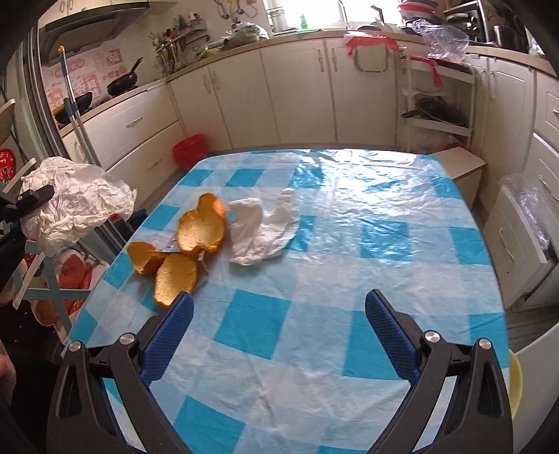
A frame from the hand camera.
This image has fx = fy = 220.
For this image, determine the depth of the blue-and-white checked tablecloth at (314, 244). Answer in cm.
22.4 cm
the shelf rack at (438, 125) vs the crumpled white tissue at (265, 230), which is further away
the shelf rack
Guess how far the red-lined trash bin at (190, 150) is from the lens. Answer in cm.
129.2 cm
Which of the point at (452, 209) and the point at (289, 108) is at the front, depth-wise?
the point at (452, 209)
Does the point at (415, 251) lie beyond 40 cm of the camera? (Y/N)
N
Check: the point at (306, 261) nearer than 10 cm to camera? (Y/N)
N
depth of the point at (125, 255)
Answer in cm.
27.0 cm
